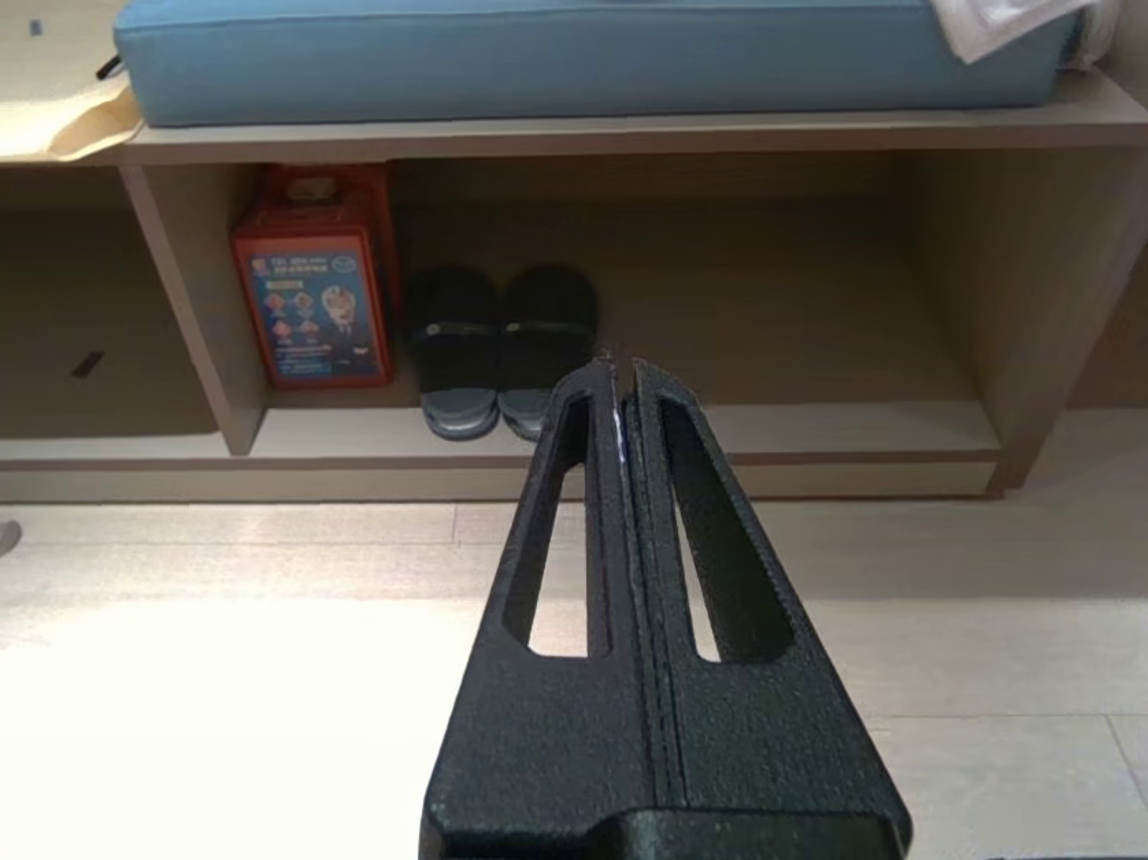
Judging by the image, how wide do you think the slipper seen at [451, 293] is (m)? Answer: Best guess: 0.095 meters.
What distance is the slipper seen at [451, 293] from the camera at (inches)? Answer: It's roughly 41.7 inches from the lens.
